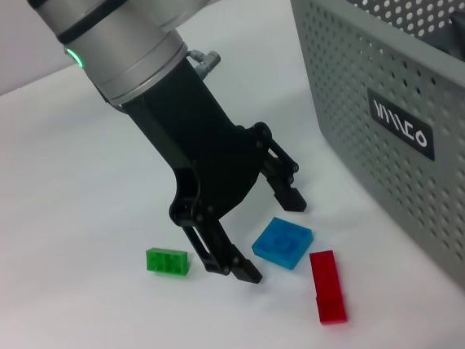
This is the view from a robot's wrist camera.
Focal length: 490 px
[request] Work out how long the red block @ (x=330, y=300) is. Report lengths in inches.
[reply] Approx. 1.9 in.
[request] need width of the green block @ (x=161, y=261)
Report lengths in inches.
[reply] Approx. 0.7 in.
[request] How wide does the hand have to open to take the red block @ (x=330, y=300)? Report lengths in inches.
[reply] Approx. 0.6 in.
